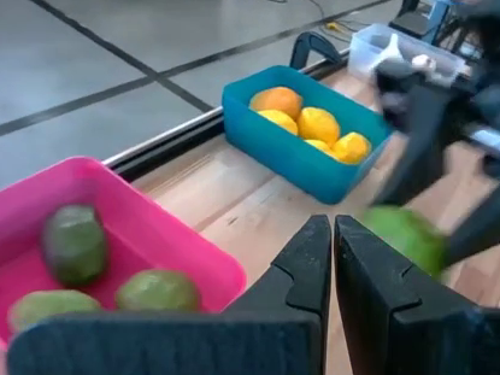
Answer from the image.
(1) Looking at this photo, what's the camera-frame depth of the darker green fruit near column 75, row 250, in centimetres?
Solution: Around 28.3 centimetres.
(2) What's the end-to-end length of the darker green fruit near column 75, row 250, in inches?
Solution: Around 2.4 inches.
